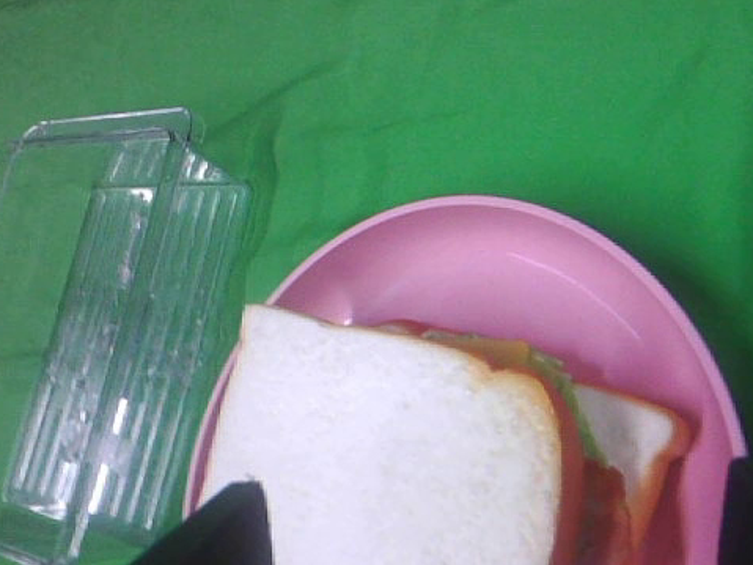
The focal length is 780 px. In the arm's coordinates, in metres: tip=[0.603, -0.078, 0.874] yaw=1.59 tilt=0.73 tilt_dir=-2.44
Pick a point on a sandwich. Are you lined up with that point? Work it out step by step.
Sandwich: at (461, 493)
Spot straight below the gripper: (692, 495)
Offset right in the image ~ -0.056 m
Offset up in the image ~ 0.001 m
Image right, in the arm's axes = (cos(yaw), sin(yaw)) = (cos(1.59), sin(1.59)) = (-0.019, 1.000)
Image up, in the arm's axes = (-sin(yaw), cos(yaw)) = (-1.000, -0.019)
Move = offset right * image right + offset up * image up = -0.056 * (-0.019, 1.000) + 0.001 * (-1.000, -0.019) = (0.000, -0.056) m
Target = tip + move = (0.603, -0.078) + (0.000, -0.056) = (0.603, -0.134) m
Distance to move = sqrt(0.000**2 + (-0.056)**2) = 0.056 m
Lined up (within 0.02 m)? 0.056 >= 0.02, so no
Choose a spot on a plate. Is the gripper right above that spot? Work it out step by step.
Plate: at (489, 265)
Spot straight below the gripper: (692, 495)
Offset right in the image ~ -0.071 m
Offset up in the image ~ 0.081 m
Image right, in the arm's axes = (cos(yaw), sin(yaw)) = (cos(1.59), sin(1.59)) = (-0.019, 1.000)
Image up, in the arm's axes = (-sin(yaw), cos(yaw)) = (-1.000, -0.019)
Move = offset right * image right + offset up * image up = -0.071 * (-0.019, 1.000) + 0.081 * (-1.000, -0.019) = (-0.080, -0.073) m
Target = tip + move = (0.603, -0.078) + (-0.080, -0.073) = (0.523, -0.151) m
Distance to move = sqrt((-0.080)**2 + (-0.073)**2) = 0.108 m
Lined up (within 0.02 m)? 0.108 >= 0.02, so no
